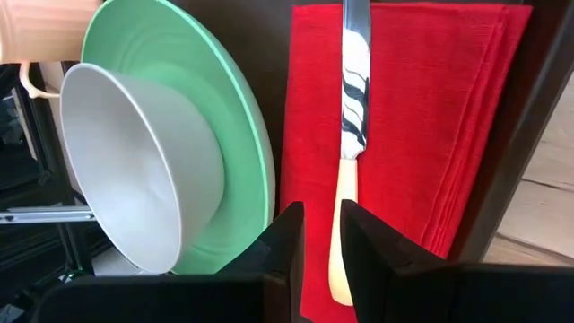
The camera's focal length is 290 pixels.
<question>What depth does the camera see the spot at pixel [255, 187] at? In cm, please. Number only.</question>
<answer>24.2</answer>
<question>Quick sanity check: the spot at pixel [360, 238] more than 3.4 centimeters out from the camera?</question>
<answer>yep</answer>
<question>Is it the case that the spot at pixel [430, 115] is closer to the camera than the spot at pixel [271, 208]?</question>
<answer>yep</answer>
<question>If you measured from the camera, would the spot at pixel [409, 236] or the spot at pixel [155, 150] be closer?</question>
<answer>spot at pixel [409, 236]</answer>
